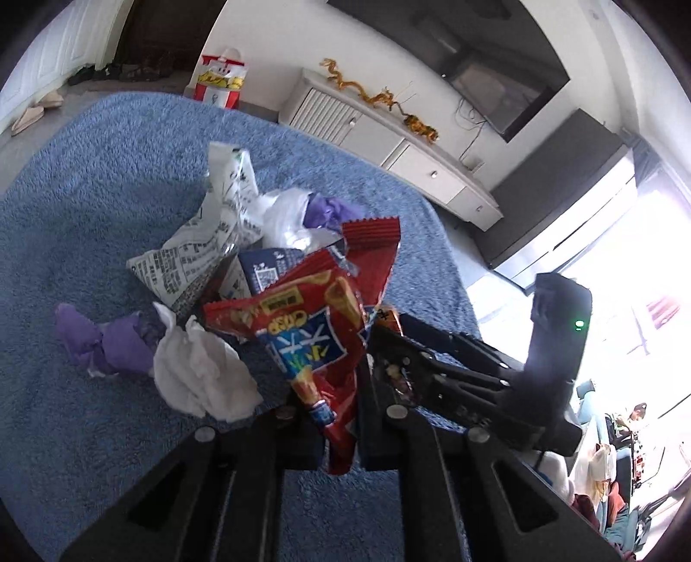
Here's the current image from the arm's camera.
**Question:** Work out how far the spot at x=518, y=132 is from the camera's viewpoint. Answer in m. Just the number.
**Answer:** 1.435

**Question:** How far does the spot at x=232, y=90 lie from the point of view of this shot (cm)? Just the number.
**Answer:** 92.9

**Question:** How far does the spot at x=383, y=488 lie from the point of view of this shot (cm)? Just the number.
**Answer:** 15.3

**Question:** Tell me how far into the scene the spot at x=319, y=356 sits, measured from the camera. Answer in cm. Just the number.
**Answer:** 8.5

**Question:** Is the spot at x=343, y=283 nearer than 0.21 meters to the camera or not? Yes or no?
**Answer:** Yes

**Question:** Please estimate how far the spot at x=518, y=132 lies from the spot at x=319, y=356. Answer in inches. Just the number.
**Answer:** 90.3

